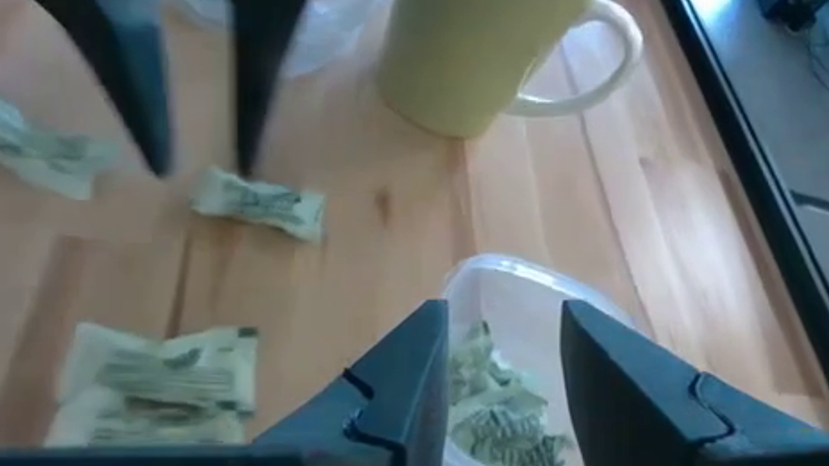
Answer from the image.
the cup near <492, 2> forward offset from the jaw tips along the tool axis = 18.4 cm.
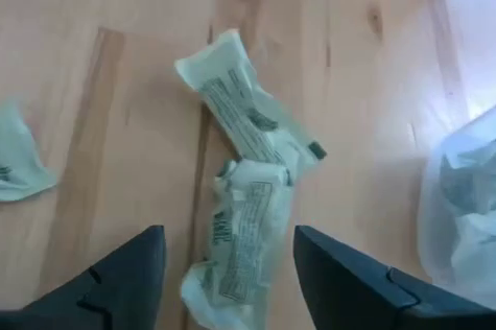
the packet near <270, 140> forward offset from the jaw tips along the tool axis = 1.8 cm.
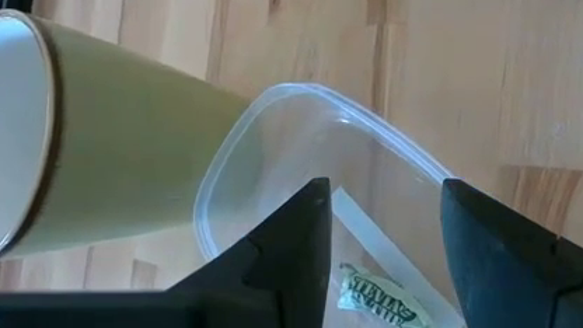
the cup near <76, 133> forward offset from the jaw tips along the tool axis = 4.6 cm.
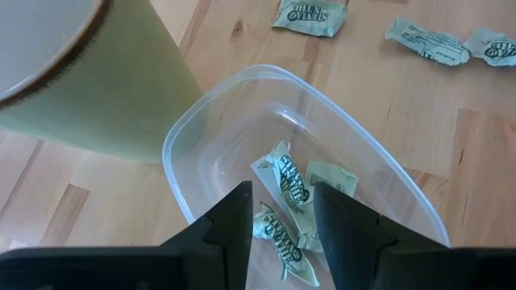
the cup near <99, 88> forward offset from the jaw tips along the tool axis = 1.0 cm.
